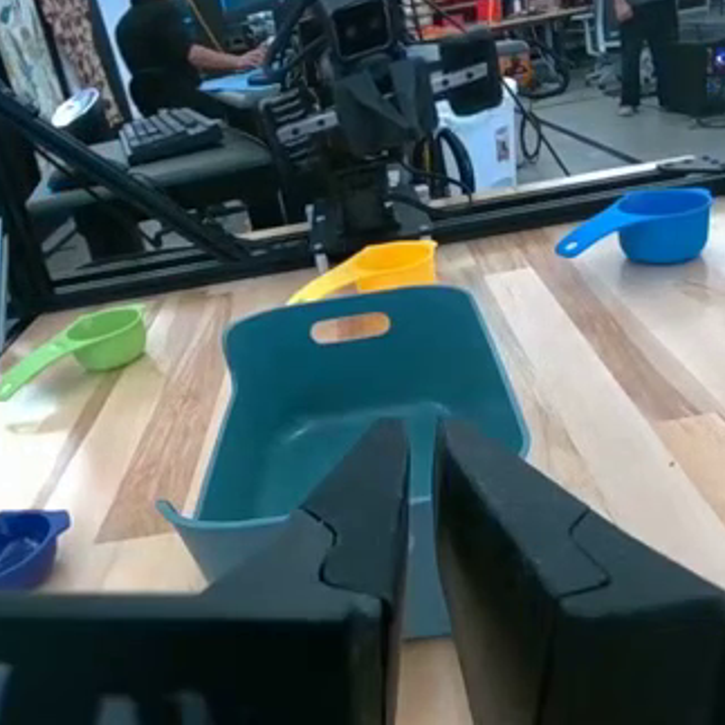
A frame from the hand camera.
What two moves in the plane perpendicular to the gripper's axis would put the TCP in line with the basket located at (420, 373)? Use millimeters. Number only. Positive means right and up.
[30, -127]
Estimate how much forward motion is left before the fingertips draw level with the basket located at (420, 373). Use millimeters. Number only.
311
